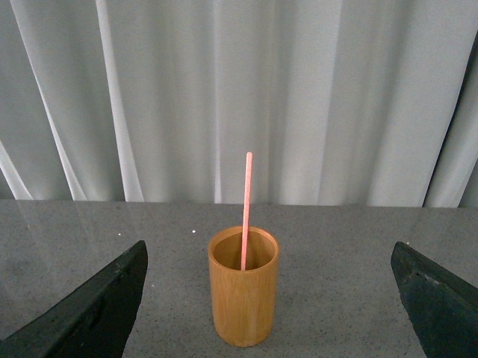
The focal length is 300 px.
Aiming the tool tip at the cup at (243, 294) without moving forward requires 0.00 metres left and 0.19 metres down.
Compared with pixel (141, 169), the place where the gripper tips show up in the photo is lower.
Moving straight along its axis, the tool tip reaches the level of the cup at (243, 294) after 0.14 metres.
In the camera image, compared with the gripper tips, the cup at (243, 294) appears lower.
